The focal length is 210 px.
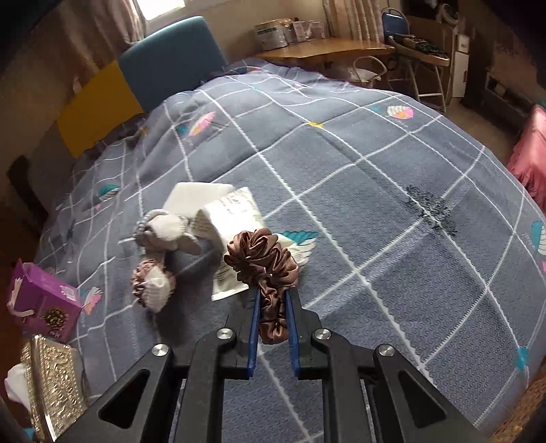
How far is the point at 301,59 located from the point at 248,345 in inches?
31.21

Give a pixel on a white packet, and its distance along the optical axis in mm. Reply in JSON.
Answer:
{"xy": [235, 211], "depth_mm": 196}

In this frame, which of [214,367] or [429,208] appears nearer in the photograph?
[214,367]

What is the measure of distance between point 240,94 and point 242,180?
0.243 meters

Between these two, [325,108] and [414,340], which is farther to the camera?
[325,108]

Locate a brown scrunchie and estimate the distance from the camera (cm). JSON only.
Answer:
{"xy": [263, 262], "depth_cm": 11.6}

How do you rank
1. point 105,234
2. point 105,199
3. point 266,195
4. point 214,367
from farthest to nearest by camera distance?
1. point 105,199
2. point 105,234
3. point 266,195
4. point 214,367

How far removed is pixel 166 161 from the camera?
34.3 centimetres

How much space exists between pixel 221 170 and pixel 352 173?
0.180 meters

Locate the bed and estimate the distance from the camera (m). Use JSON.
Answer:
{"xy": [375, 204], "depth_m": 0.199}

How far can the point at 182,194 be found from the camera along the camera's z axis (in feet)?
0.852

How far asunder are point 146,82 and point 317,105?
68.6cm

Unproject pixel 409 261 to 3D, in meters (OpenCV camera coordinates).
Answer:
(0.125, 0.021, 0.160)

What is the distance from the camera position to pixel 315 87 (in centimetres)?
44.2

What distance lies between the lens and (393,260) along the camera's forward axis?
0.165 meters

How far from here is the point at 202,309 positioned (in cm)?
19.4

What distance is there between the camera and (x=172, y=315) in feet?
0.651

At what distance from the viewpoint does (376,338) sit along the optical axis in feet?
0.454

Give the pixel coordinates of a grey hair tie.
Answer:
[164,228]

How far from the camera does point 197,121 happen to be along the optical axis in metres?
0.353

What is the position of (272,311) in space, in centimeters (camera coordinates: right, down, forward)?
(0.0, 4.0, 10.9)
